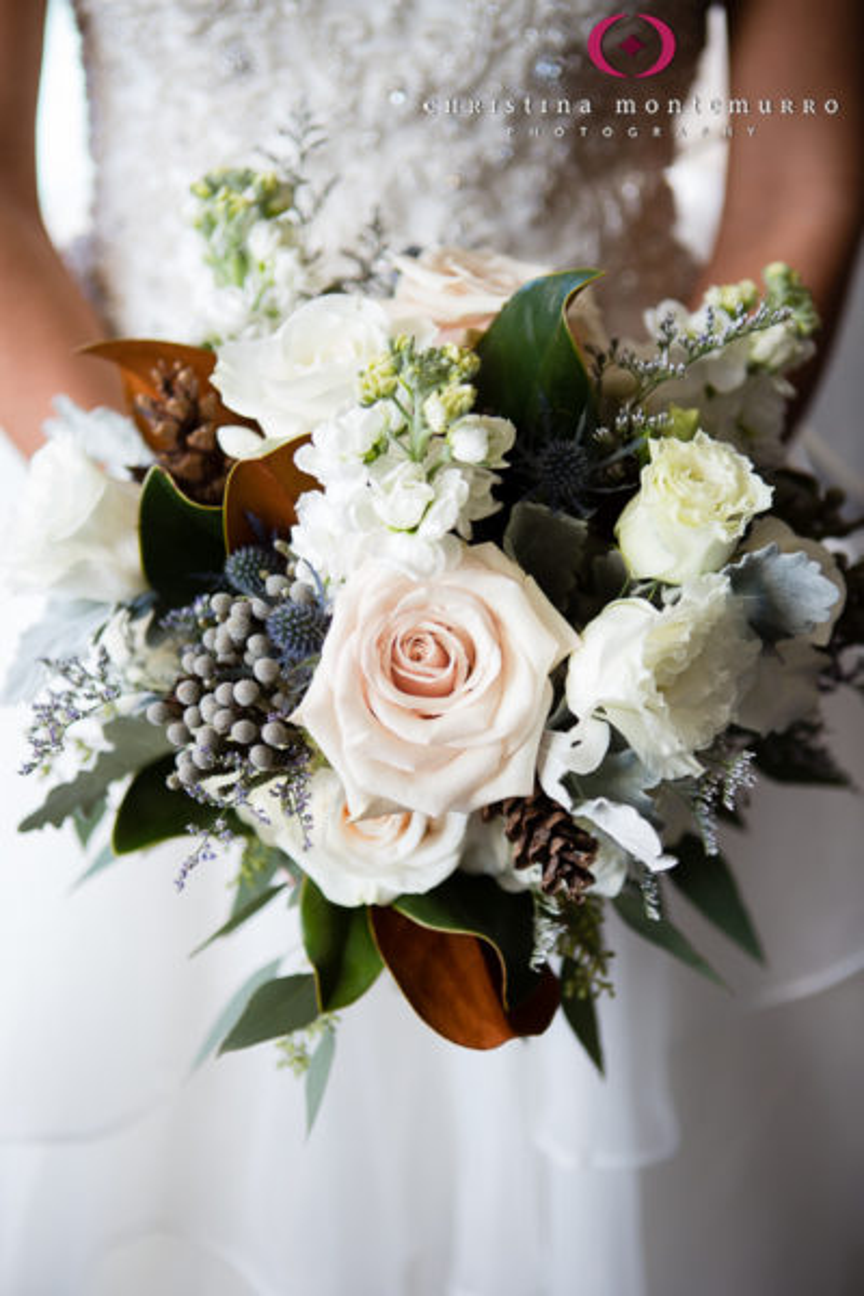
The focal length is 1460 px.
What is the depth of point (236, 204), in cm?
61.0
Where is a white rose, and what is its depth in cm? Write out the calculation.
Position in the image: (361, 845)
Edges: (247, 817), (456, 865)
Span in the image = √((456 - 247)² + (865 - 817)²) = 214 px
Actual span ≈ 7.6 cm
Depth = focal length · actual span / span in the image = 1460 · 7.6 / 214 = 51.9 cm
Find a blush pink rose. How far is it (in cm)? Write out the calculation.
Position in the image: (435, 685)
Edges: (348, 806), (521, 571)
Span in the image = √((521 - 348)² + (806 - 571)²) = 292 px
Actual span ≈ 9.5 cm
Depth = focal length · actual span / span in the image = 1460 · 9.5 / 292 = 47.5 cm
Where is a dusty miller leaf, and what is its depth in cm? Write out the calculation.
Position in the image: (783, 592)
Edges: (731, 567), (828, 616)
Span in the image = √((828 - 731)² + (616 - 567)²) = 109 px
Actual span ≈ 3.8 cm
Depth = focal length · actual span / span in the image = 1460 · 3.8 / 109 = 50.9 cm
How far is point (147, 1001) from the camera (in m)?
0.69
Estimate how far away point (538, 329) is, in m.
0.53
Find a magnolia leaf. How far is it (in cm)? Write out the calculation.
Position in the image: (467, 962)
Edges: (400, 897), (545, 1029)
Span in the image = √((545 - 400)² + (1029 - 897)²) = 196 px
Actual span ≈ 7.2 cm
Depth = focal length · actual span / span in the image = 1460 · 7.2 / 196 = 53.6 cm
